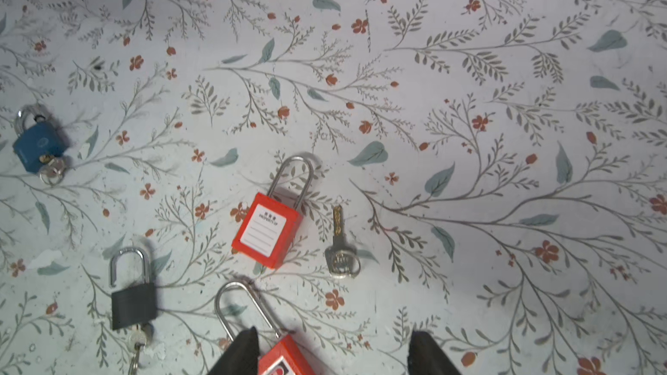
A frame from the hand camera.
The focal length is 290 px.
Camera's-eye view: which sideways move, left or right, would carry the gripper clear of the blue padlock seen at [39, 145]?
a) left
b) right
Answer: b)
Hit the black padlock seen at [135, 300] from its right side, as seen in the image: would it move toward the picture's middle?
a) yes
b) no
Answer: b)
